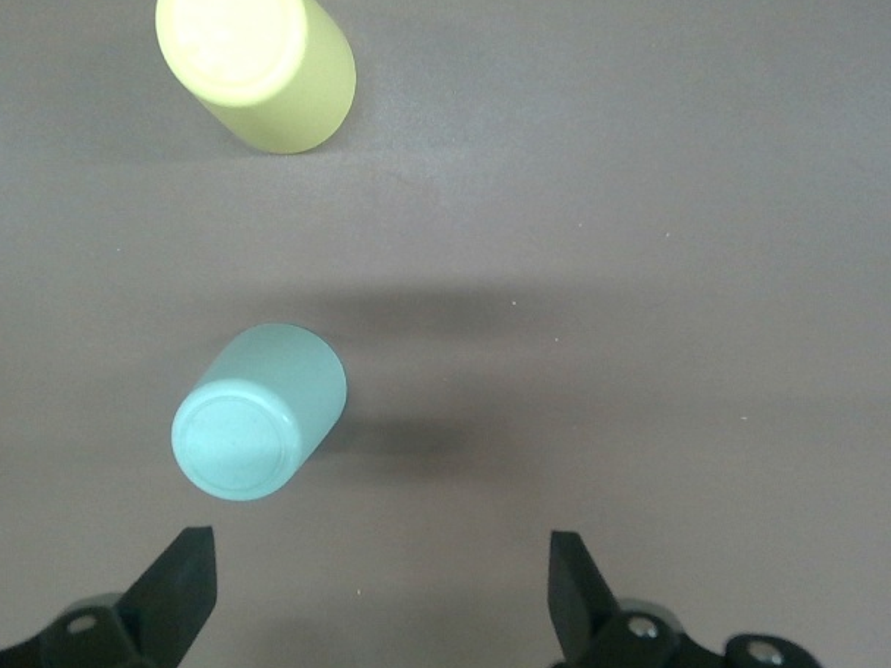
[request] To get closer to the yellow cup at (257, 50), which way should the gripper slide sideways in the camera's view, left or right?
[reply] left
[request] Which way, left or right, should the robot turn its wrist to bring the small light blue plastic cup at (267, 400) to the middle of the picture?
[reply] left
